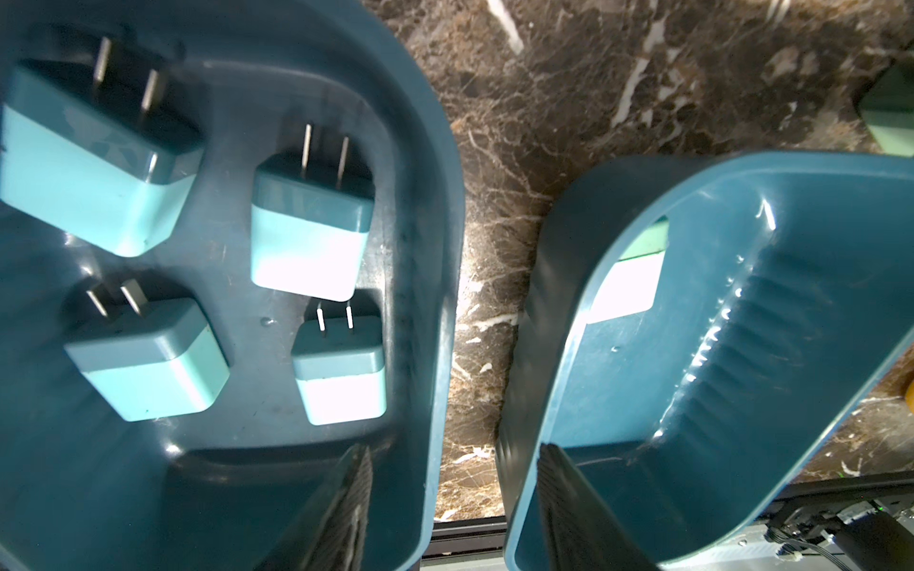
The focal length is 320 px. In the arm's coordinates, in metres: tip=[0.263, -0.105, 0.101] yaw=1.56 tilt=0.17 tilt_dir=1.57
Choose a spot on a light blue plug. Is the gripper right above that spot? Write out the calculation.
Light blue plug: pixel (147, 355)
Where the gripper would land: (441, 402)
Error right in the image ≈ -0.115 m
Error up in the image ≈ 0.003 m
Image right, in the arm's axes = (cos(yaw), sin(yaw)) = (cos(1.56), sin(1.56)) = (0.011, 1.000)
Image up, in the arm's axes = (-sin(yaw), cos(yaw)) = (-1.000, 0.011)
Move = error right × image right + error up × image up = -0.115 × (0.011, 1.000) + 0.003 × (-1.000, 0.011) = (-0.004, -0.115) m
Target = tip + move = (0.263, -0.105) + (-0.004, -0.115) = (0.259, -0.220) m
Distance to move = √((-0.004)² + (-0.115)²) = 0.115 m
Lined up (within 0.02 m)? 0.115 ≥ 0.02, so no
